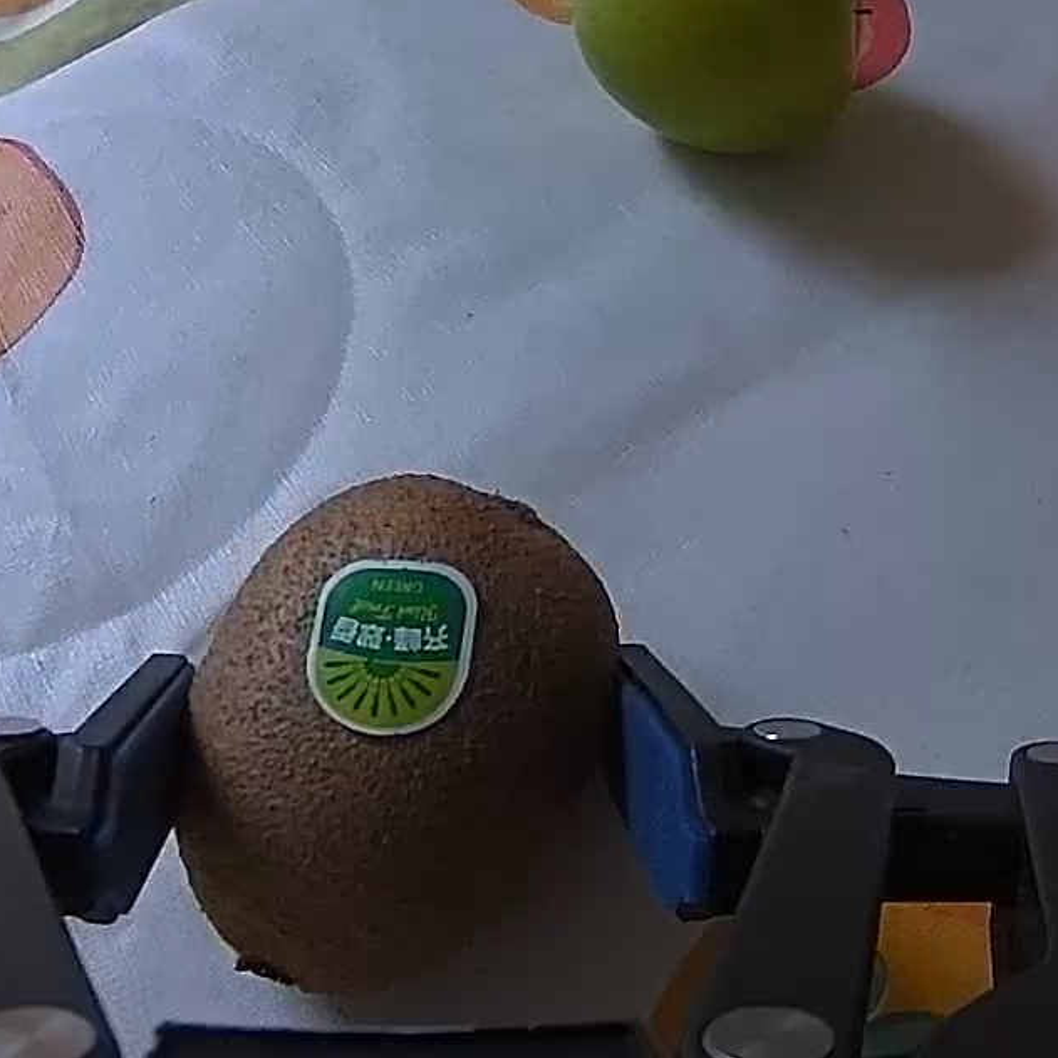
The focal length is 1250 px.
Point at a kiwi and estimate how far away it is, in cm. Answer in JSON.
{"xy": [369, 803], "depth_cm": 12.2}
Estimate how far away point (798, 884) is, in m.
0.08
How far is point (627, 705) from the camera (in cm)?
13.0
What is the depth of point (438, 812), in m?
0.12
